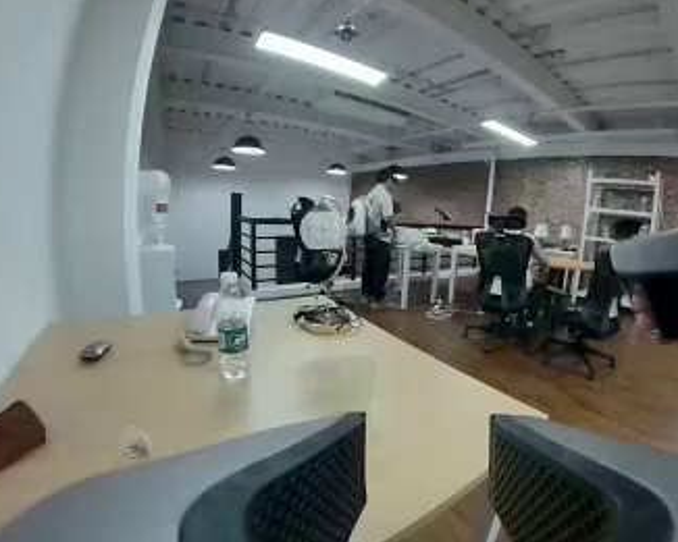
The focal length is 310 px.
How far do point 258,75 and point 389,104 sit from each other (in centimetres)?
188.3

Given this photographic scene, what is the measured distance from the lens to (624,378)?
5.578 ft

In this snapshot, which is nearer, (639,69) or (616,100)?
(639,69)

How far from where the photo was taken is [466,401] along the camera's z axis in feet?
1.85

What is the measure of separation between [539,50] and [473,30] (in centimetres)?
95.6

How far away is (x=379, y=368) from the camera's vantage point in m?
0.72

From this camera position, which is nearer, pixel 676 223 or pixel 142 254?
pixel 142 254

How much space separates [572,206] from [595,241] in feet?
2.38

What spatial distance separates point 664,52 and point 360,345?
141.34 inches

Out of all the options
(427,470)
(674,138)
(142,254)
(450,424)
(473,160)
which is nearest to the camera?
(427,470)

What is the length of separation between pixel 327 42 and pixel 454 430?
3713 mm

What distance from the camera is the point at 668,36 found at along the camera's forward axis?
1.13 m

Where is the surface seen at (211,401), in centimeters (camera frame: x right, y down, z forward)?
(-25.5, 24.9, 58.9)

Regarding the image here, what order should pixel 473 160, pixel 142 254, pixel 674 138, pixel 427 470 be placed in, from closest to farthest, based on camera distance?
pixel 427 470, pixel 142 254, pixel 674 138, pixel 473 160

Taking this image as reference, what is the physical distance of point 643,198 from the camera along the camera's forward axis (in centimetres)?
296.9

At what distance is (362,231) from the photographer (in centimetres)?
352.8

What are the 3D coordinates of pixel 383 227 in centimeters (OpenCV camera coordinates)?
(50.2, -50.7, 357.3)

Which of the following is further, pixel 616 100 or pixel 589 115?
pixel 589 115

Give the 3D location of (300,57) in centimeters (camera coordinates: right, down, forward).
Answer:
(-38.6, -172.7, 232.6)

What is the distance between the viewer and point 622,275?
14.8 centimetres

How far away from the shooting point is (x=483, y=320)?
3.17 m

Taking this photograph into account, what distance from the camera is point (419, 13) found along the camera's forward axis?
72.51 inches

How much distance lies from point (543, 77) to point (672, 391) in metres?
3.33
